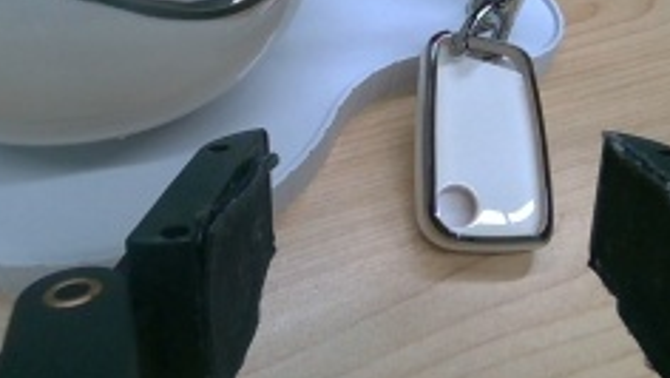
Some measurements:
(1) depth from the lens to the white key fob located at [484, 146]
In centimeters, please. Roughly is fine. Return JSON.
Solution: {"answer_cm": 18}
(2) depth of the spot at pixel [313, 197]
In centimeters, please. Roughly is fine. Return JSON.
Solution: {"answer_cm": 19}
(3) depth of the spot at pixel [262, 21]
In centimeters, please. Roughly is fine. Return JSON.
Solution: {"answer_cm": 15}
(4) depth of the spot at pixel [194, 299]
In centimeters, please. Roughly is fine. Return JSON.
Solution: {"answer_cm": 7}
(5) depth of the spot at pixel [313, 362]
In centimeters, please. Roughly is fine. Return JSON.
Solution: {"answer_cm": 16}
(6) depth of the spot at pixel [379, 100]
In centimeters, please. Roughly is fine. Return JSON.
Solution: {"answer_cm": 22}
